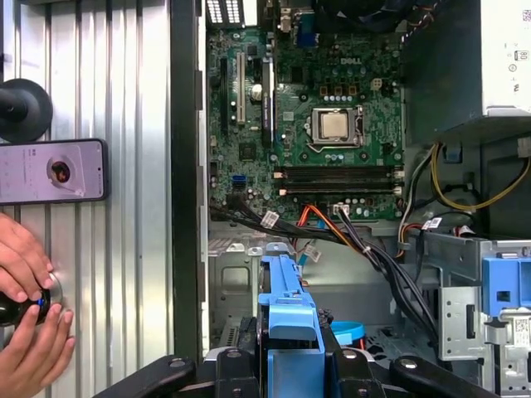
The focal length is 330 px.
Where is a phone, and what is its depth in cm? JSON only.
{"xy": [46, 172], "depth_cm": 41.3}
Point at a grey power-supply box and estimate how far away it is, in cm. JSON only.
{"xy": [467, 65], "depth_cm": 29.4}
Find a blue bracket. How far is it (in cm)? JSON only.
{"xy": [295, 369], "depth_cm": 11.5}
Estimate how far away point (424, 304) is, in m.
0.316
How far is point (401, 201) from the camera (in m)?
0.411
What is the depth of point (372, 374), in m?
0.096
